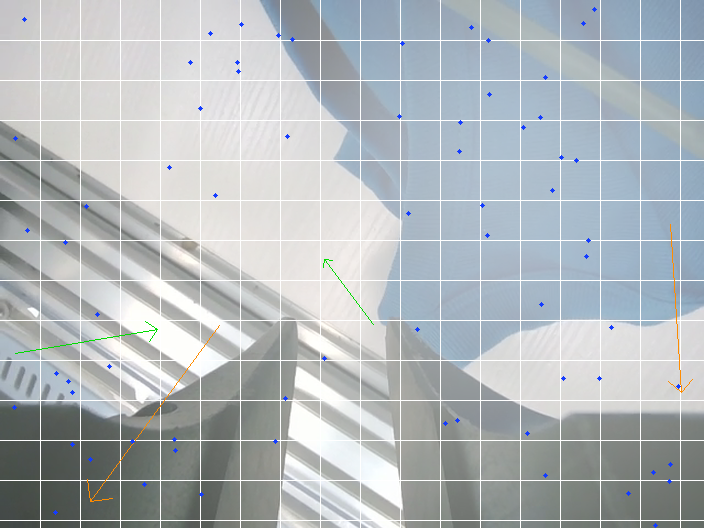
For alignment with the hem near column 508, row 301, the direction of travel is right.
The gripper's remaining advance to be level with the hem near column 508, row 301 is 25 mm.
